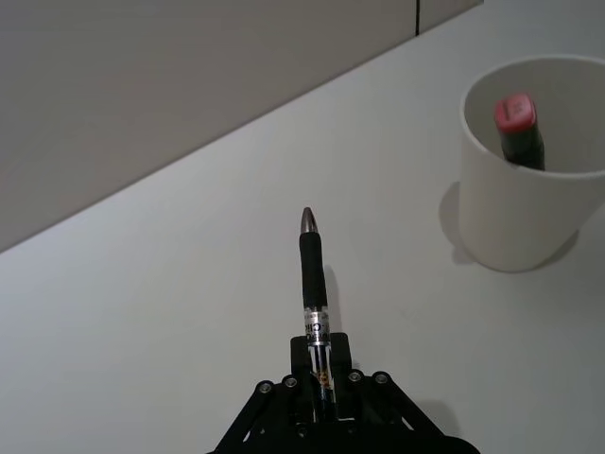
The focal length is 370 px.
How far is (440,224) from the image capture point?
27.5 centimetres

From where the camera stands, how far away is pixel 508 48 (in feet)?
1.258

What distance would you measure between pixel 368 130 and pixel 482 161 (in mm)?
189

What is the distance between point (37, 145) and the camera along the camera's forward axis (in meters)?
0.317

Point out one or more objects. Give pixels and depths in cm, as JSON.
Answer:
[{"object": "pen", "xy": [312, 285], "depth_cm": 17.7}, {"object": "white table", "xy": [143, 313], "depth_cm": 27.8}]

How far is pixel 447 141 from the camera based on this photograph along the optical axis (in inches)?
12.67

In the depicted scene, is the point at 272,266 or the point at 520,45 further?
the point at 520,45

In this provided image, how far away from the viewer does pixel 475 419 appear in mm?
201

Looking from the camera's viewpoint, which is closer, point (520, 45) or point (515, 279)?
point (515, 279)

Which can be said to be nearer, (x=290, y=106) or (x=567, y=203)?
(x=567, y=203)

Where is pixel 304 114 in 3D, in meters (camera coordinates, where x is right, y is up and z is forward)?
(0.001, 0.109, 0.382)

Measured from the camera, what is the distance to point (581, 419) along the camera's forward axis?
19.4cm

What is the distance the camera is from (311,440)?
113mm

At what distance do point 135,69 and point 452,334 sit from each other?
1.049 feet

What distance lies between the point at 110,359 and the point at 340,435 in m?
0.212

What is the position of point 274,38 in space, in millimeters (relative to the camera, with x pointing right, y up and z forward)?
(-28, 175, 354)

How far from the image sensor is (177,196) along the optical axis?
349 millimetres

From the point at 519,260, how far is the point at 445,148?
0.126m
